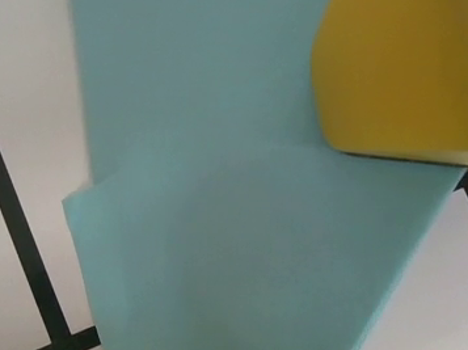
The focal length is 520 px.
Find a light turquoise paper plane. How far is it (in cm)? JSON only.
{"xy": [244, 249], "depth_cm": 10.9}
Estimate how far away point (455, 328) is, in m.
0.118
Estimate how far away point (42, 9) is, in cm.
11.4
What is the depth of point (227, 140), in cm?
11.3
